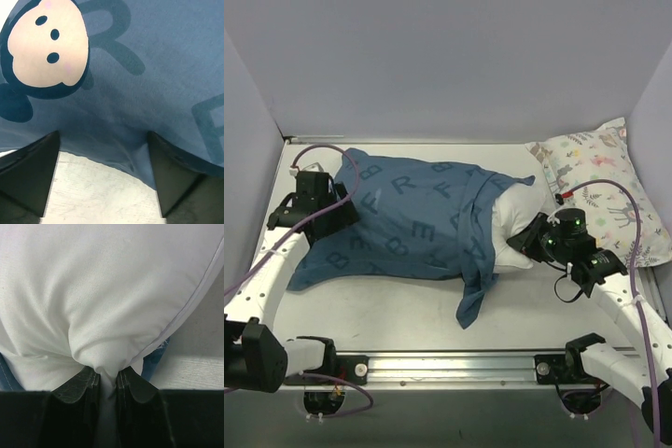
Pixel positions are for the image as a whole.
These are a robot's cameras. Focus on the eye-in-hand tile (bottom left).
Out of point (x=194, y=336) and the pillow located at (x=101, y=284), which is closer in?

The pillow located at (x=101, y=284), by the look of it.

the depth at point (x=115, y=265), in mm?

124 millimeters.

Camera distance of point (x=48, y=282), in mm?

It's 135 millimeters away.

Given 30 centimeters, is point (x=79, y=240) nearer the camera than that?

Yes.

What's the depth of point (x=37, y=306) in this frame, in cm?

13.9 centimeters or so.

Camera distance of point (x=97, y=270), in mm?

Somewhere near 126 millimeters.

